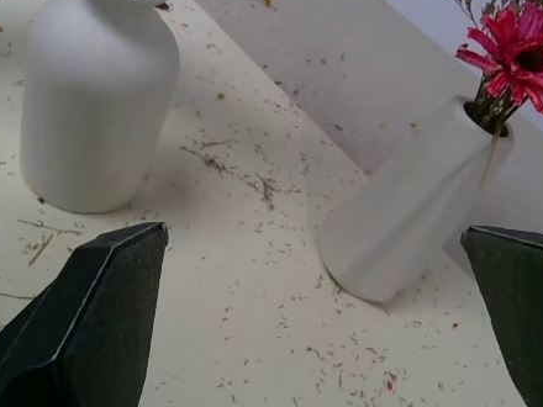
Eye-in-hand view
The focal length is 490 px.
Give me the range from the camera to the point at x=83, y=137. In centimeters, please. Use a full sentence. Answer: From the lens, the point at x=83, y=137 is about 25.7 cm away.
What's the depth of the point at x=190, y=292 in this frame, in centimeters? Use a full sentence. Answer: The depth of the point at x=190, y=292 is 29.4 cm.
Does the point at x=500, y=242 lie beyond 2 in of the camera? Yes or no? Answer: Yes.
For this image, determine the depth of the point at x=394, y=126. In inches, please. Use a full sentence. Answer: Measured from the camera, the point at x=394, y=126 is 21.5 in away.
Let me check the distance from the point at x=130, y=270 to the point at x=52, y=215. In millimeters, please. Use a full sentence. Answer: The point at x=130, y=270 and the point at x=52, y=215 are 229 mm apart.
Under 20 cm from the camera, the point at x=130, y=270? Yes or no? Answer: Yes.
